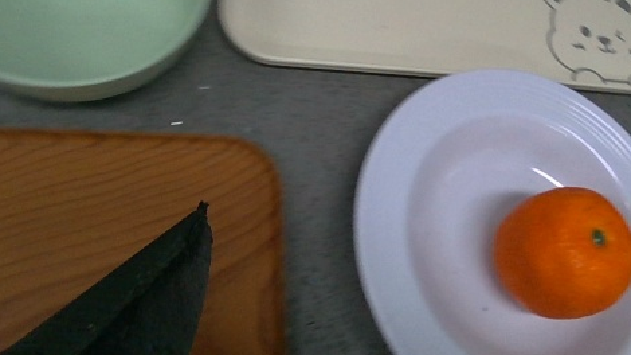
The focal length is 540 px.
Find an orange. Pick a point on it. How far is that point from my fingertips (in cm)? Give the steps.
Where the fingertips would meet: pixel (434, 233), depth ≈ 10.2 cm
Orange: pixel (564, 245), depth ≈ 26.5 cm
Ahead = object depth − fingertip depth = 26.5 − 10.2 = 16.3 cm
Right of the fingertips ≈ 8.1 cm
Down from the fingertips ≈ 3.6 cm
Total distance = √(ahead² + right² + down²) = √(16.3² + 8.1² + 3.6²) = 18.6 cm
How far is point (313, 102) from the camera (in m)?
0.34
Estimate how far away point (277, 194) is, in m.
0.29
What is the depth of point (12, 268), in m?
0.24
